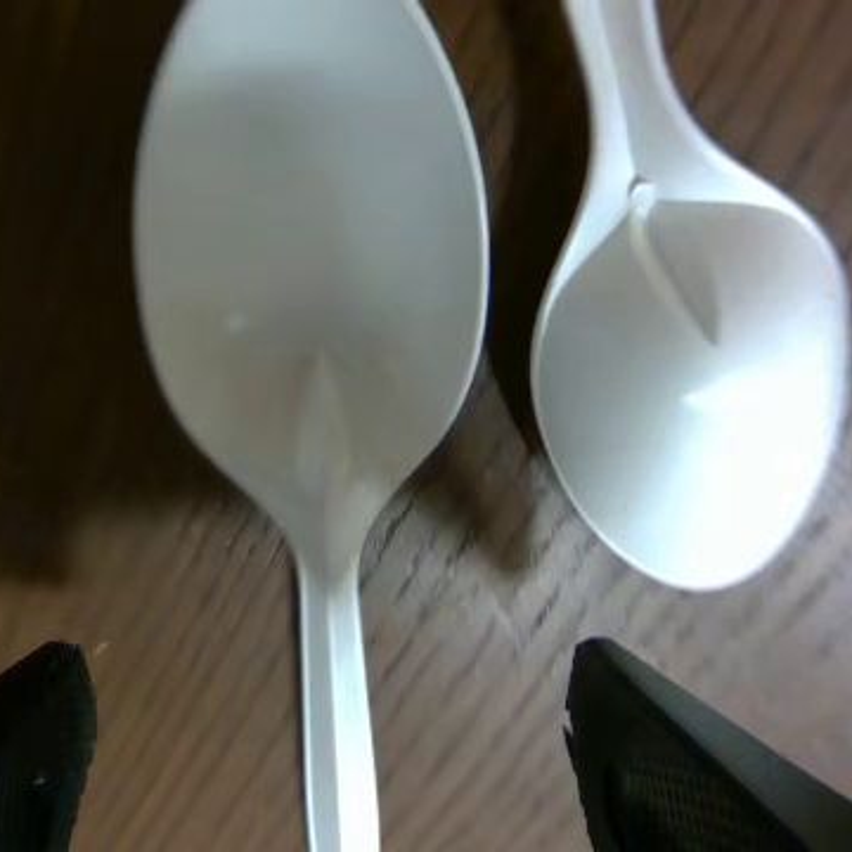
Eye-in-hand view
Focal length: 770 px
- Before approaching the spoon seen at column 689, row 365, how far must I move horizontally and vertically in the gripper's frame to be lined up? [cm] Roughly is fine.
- It's 5cm to the right and 4cm up in the gripper's frame.
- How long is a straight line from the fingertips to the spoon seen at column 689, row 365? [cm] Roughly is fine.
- Something like 6cm.
